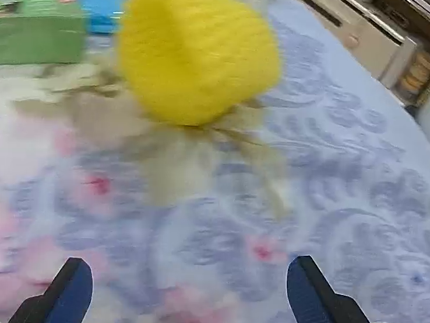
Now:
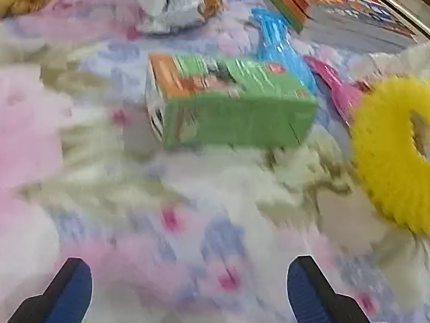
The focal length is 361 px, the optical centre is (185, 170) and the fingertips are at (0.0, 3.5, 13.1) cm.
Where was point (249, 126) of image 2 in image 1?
[23, 43]
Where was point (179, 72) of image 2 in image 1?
out of view
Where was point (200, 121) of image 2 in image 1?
out of view
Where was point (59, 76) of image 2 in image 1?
out of view
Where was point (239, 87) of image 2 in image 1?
[14, 13]
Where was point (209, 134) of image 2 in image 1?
out of view
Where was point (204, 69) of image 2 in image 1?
[1, 5]
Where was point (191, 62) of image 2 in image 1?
out of view
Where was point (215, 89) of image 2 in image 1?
out of view
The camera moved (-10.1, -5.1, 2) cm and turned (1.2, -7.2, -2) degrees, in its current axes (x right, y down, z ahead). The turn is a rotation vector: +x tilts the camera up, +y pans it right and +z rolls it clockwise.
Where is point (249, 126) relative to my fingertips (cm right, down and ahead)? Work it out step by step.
Match in image 1: (23, 43)
Lens distortion: too large to triangulate
Depth ≈ 18.0 cm
Right of the camera = (x - centre x) · depth / focal length = (249 - 185) · 18.0 / 361 = 3.2 cm
Down from the camera = (y - centre y) · depth / focal length = (126 - 170) · 18.0 / 361 = -2.2 cm
Offset = (right, down, depth) - fingertips = (3.2, -2.2, 18.0) - (0.0, 3.5, 13.1) = (3.2, -5.7, 4.9) cm
Between the fingers? no
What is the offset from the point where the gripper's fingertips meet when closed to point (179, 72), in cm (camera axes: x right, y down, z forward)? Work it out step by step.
Match in image 1: out of view, so can't triangulate
Depth ≈ 17.3 cm
Right of the camera = (x - centre x) · depth / focal length = (179 - 185) · 17.3 / 361 = -0.3 cm
Down from the camera = (y - centre y) · depth / focal length = (72 - 170) · 17.3 / 361 = -4.7 cm
Offset = (right, down, depth) - fingertips = (-0.3, -4.7, 17.3) - (0.0, 3.5, 13.1) = (-0.3, -8.2, 4.2) cm
Between the fingers? no
